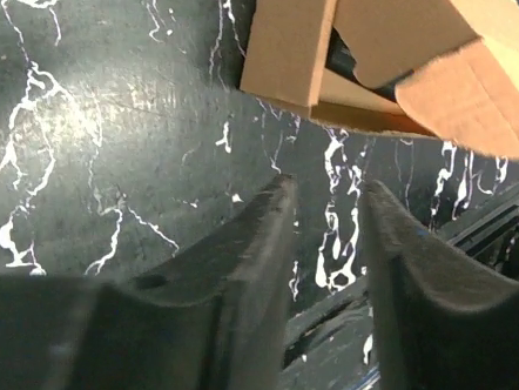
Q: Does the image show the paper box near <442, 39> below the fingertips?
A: no
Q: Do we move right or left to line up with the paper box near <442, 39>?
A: right
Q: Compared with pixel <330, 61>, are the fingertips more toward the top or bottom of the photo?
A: bottom
